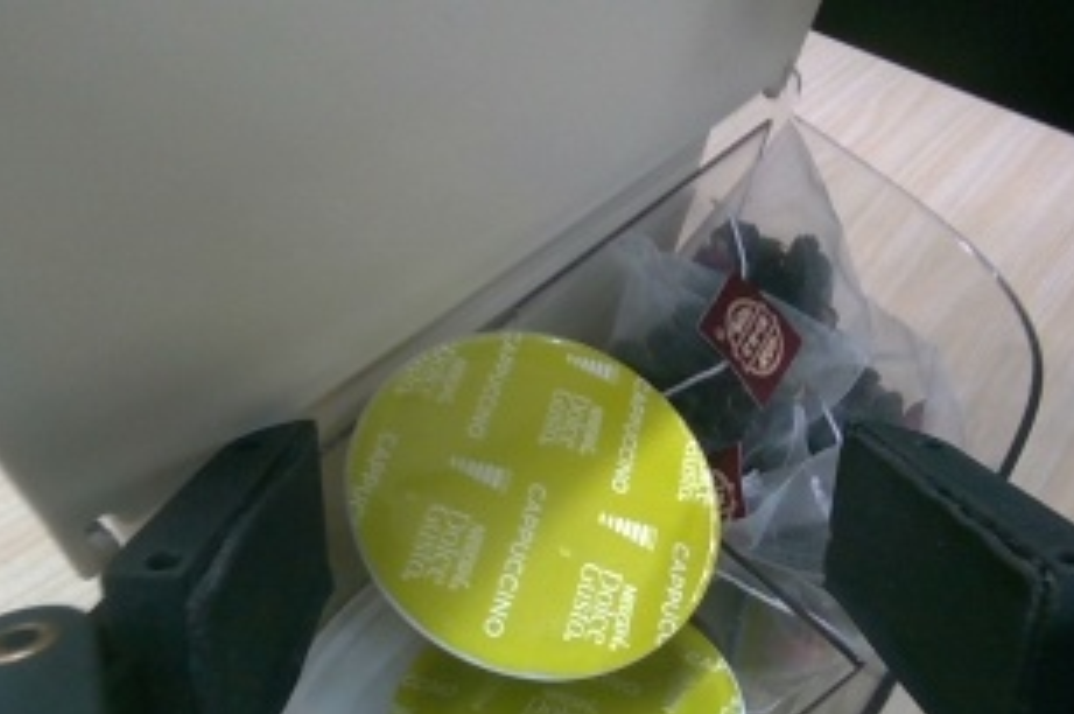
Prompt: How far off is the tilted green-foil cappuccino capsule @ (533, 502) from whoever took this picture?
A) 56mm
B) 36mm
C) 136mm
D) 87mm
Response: D)

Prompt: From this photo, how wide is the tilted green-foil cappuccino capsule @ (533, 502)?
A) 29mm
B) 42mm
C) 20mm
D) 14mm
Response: B)

